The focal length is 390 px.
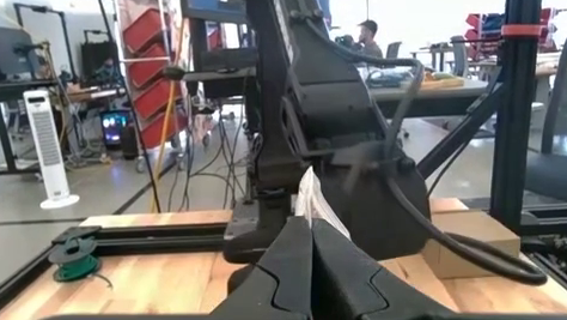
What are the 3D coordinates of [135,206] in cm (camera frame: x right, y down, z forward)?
(-115.2, 36.3, 297.0)

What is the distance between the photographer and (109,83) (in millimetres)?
4680

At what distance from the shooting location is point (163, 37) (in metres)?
3.359

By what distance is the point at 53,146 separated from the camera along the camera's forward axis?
10.307 ft

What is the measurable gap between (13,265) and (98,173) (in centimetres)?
189.1

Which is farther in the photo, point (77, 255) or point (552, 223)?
point (552, 223)

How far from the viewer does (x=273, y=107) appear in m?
0.540

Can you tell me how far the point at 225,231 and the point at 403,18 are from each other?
469.6 centimetres

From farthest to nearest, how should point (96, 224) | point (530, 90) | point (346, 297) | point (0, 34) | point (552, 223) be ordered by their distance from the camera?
point (0, 34) → point (96, 224) → point (552, 223) → point (530, 90) → point (346, 297)

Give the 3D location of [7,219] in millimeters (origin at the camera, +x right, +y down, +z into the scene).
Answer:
(-2136, 462, 2904)

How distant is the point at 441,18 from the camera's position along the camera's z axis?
182.37 inches

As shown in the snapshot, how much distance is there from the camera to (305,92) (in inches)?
13.36

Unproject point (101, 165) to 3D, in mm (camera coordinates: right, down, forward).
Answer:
(-2062, 68, 4302)

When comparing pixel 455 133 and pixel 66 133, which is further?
pixel 66 133

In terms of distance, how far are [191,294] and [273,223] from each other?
16.9 centimetres

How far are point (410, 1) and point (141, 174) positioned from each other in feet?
12.102

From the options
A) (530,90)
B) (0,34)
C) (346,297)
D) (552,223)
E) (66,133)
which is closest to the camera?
(346,297)

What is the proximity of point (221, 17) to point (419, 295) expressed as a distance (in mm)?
985

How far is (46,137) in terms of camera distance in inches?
122.15

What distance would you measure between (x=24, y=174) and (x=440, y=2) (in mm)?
5010

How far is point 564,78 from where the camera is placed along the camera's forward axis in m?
2.032

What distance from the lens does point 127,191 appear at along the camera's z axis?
3.392 metres
